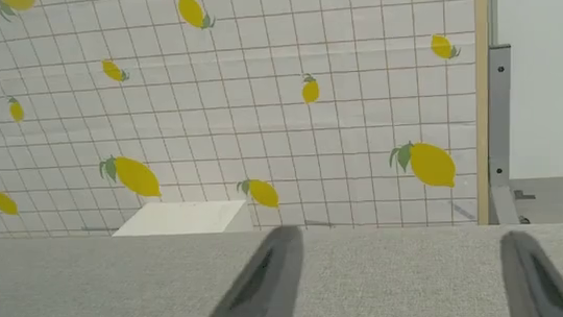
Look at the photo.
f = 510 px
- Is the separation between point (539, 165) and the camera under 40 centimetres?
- No.
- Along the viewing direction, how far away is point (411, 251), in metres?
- Approximately 0.394 metres.
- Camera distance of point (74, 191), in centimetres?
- Approximately 117.0 centimetres.
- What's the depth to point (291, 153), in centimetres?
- Approximately 97.9 centimetres.
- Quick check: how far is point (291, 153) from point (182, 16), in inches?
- Approximately 11.7 inches.
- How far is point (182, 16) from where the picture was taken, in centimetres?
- Approximately 93.1 centimetres.
